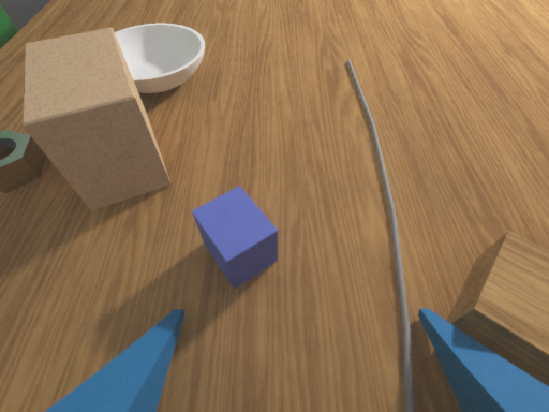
- How much farther forward along the approach axis is the box seen at (90, 117) than the fingertips (centimetres)?
- 3 cm
- What is the vertical displacement of the box seen at (90, 117) from the gripper axis in the gripper frame (centimetres)?
- Up by 8 cm
- In the tool frame, what's the up-or-down component of the offset to the bowl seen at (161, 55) from the tool axis (centimetres)?
- Up by 11 cm
- Does the block seen at (237, 235) lie closer than 6.4 cm to the tips of the claw?
- Yes
- Tell me whether the nut sits left of the fingers.
- Yes
- Which is closest to the pincers, the spot at (287, 105) or the spot at (398, 161)?
- The spot at (398, 161)
